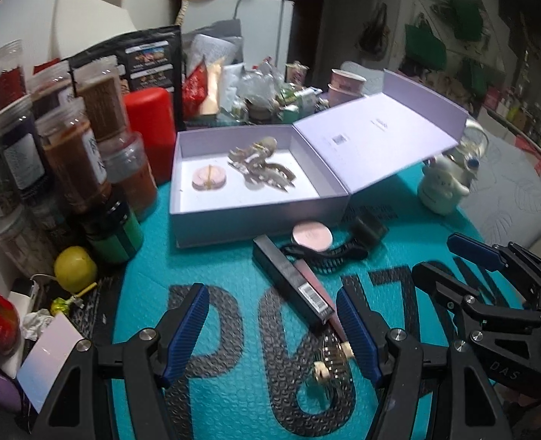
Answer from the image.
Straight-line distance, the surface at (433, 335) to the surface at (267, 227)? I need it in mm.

Roughly 255 mm

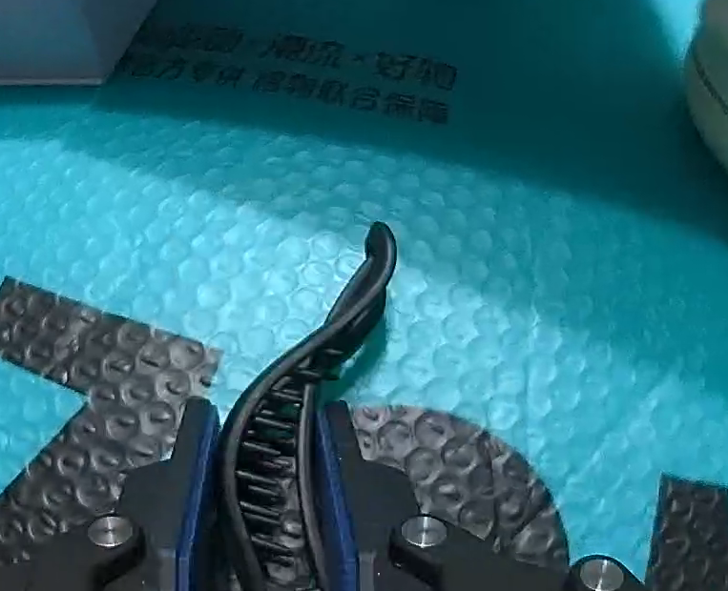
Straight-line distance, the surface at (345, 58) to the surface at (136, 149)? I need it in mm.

Roughly 80 mm

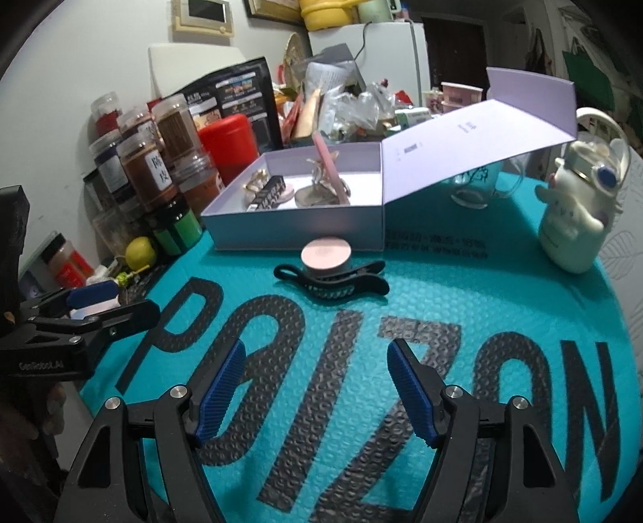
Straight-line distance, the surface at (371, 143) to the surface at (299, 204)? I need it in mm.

Roughly 185 mm

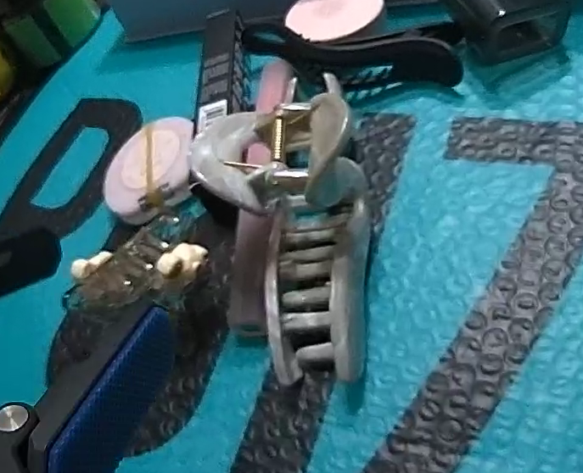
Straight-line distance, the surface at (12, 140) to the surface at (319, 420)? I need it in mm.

Roughly 289 mm

